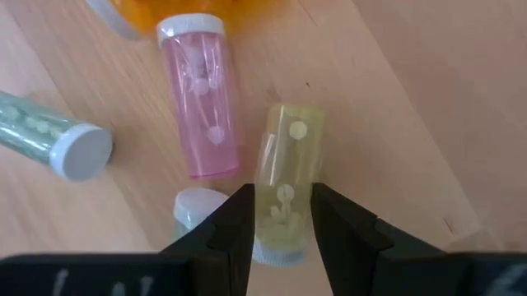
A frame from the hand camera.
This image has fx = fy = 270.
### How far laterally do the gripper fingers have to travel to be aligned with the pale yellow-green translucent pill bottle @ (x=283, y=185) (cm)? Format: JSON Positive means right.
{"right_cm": -0.2}

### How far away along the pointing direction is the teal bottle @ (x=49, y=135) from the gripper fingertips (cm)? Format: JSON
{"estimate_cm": 1.0}

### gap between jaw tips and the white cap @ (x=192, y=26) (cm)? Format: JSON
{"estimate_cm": 7.4}

